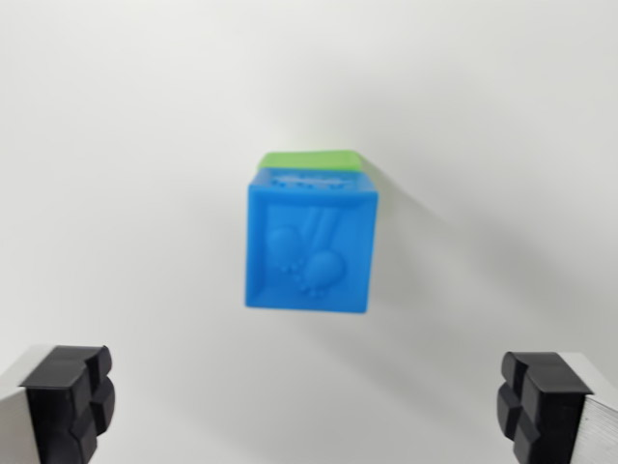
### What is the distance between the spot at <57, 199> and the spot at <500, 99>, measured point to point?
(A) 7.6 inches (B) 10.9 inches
(B) 10.9 inches

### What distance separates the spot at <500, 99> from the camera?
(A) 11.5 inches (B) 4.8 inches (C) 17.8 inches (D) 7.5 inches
(A) 11.5 inches

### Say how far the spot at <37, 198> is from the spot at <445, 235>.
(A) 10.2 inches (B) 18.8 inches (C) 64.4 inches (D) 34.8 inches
(A) 10.2 inches

